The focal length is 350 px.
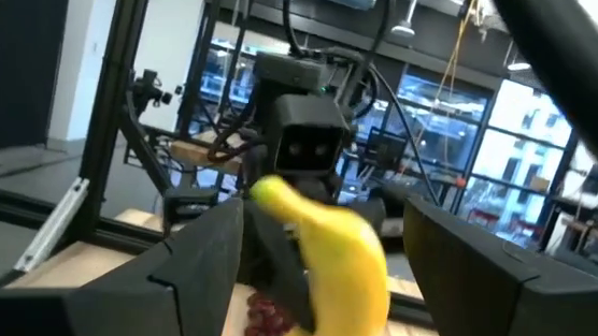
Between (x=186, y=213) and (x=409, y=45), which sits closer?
(x=186, y=213)

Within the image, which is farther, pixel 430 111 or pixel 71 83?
pixel 430 111

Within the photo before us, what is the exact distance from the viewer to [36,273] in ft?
1.557

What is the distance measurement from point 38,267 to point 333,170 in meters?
0.471

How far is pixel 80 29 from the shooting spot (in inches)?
131.43

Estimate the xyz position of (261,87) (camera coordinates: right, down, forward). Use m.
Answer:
(-0.030, -0.066, 0.283)

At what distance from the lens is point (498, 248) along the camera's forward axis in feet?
0.239

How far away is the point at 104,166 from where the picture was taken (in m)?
0.564

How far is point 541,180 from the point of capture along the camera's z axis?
14.045 feet

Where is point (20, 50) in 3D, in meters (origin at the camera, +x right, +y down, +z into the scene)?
(-2.364, -0.995, 2.910)

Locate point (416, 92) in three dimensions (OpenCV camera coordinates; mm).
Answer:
(1418, -909, 4190)

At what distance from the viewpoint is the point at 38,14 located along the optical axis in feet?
9.775

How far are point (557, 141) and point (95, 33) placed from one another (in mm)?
5466

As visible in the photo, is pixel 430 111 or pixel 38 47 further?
pixel 430 111

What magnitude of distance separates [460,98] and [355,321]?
4.601 meters

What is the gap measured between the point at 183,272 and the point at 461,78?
15.411 feet

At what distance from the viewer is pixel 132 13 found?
1.726 ft

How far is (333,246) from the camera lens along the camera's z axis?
0.151 m

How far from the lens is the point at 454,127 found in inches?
169.10

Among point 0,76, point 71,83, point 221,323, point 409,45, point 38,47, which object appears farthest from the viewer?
point 409,45

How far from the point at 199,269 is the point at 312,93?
0.230 meters

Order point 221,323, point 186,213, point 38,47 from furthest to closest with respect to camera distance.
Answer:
point 38,47 > point 186,213 > point 221,323
